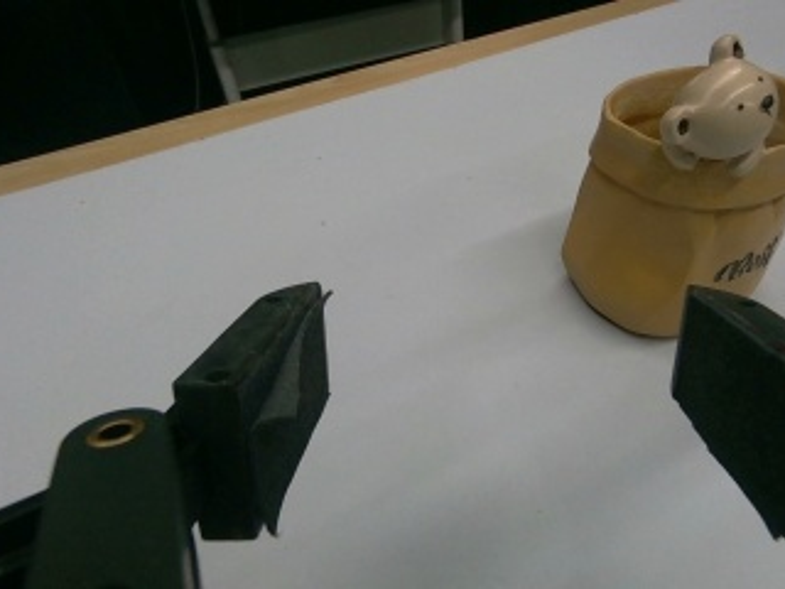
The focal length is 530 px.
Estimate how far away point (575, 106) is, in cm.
36.6
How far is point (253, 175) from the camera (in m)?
0.32
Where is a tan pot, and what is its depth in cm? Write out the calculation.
Pixel: (675, 227)
Edges: (590, 162), (784, 232)
Size in the image = √((784 - 590)² + (232 - 162)²) = 206 px
True size ≈ 7.5 cm
Depth = focal length · true size / size in the image = 530 · 7.5 / 206 = 19.3 cm
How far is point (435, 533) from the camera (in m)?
0.16
